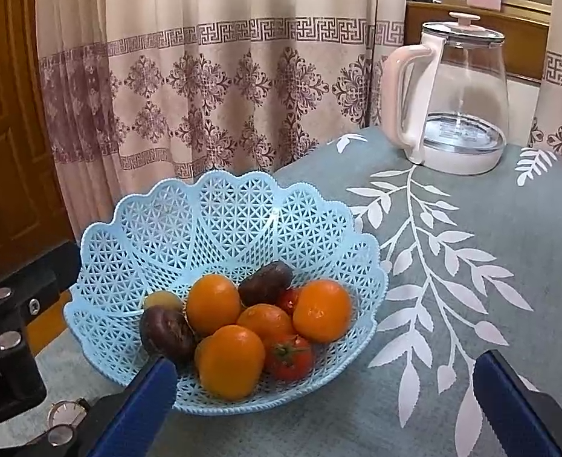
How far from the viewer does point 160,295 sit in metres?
0.249

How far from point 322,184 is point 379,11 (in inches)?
16.44

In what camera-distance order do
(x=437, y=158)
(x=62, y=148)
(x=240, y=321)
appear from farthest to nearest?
(x=62, y=148)
(x=437, y=158)
(x=240, y=321)

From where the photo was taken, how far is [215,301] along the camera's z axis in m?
0.236

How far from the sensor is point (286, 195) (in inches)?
12.49

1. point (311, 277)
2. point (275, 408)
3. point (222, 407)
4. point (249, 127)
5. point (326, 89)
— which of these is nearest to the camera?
point (222, 407)

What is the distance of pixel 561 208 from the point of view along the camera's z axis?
352mm

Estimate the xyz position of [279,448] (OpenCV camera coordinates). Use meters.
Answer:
(-0.004, 0.122, 0.182)

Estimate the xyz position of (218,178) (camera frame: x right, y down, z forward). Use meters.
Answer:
(-0.055, -0.044, 0.322)

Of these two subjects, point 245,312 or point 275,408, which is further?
point 245,312

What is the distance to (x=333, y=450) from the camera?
0.179m

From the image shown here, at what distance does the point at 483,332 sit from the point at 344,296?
0.115m

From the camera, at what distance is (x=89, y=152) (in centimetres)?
130.7

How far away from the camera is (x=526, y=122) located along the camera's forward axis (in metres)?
0.535

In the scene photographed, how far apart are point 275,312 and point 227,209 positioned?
0.129 m

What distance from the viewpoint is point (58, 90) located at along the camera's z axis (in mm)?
1191

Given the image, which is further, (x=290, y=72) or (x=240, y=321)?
(x=290, y=72)

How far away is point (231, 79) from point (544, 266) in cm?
74.2

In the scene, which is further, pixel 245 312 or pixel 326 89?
pixel 326 89

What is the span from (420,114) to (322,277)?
0.269 metres

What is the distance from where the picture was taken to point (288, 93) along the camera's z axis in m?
0.787

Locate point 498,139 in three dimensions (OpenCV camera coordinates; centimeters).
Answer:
(30.0, -13.1, 44.8)

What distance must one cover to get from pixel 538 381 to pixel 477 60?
369mm
